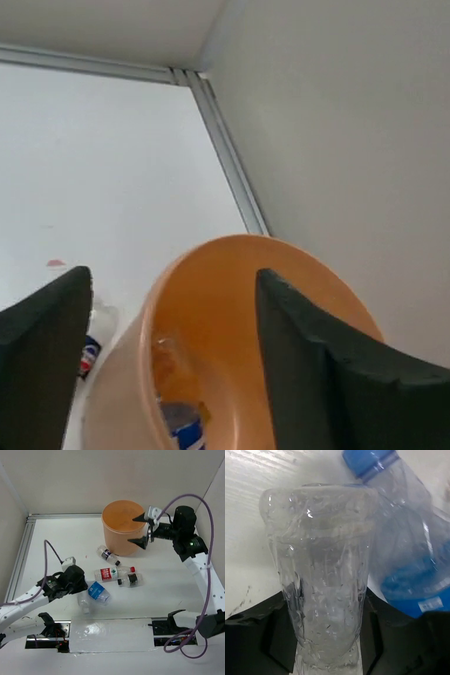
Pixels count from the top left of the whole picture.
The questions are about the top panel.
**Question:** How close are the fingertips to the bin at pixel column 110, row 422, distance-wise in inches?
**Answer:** 11.2 inches.

